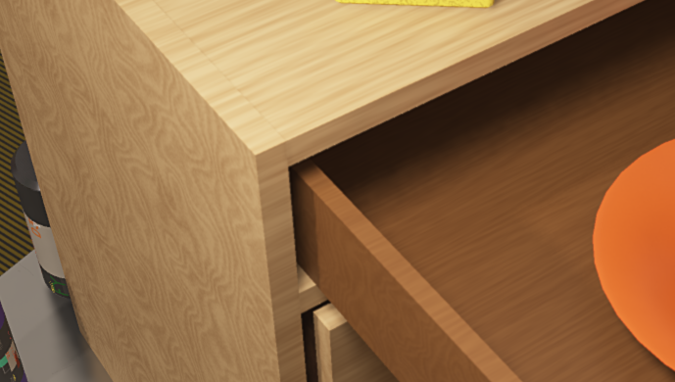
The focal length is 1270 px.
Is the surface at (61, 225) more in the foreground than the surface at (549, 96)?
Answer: No
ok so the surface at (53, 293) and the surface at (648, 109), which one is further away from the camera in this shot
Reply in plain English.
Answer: The surface at (53, 293), I'd say.
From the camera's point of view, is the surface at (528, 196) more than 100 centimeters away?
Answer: No
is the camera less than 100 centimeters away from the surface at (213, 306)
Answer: Yes
